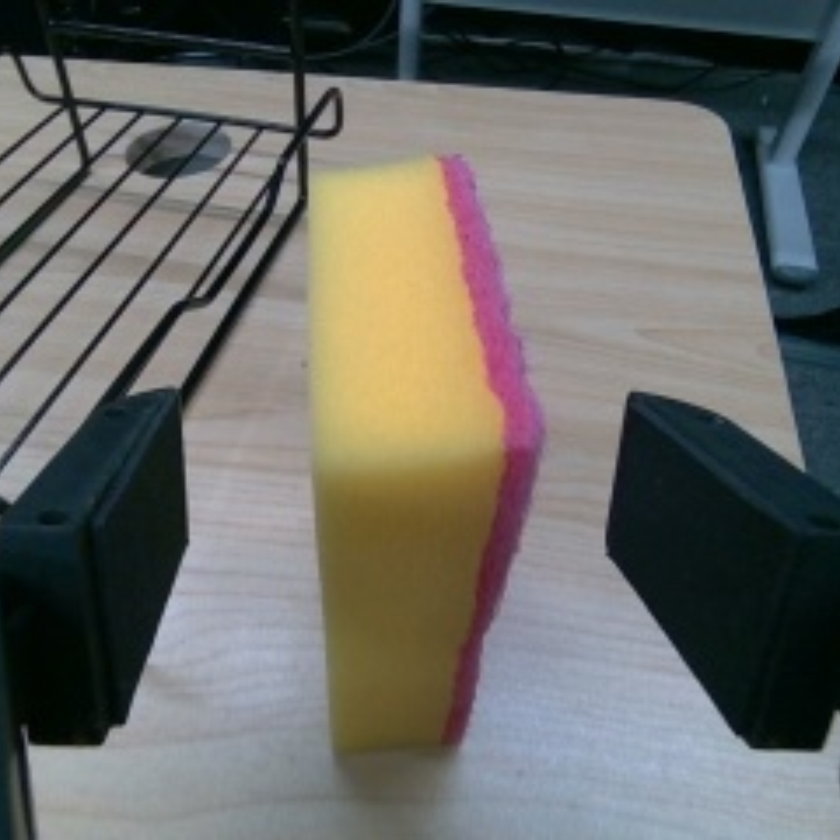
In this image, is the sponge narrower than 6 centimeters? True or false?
true

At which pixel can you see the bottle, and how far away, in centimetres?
This image doesn't seem to have a bottle in it.

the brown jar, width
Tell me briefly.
I can't spot any brown jar.

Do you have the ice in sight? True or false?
false

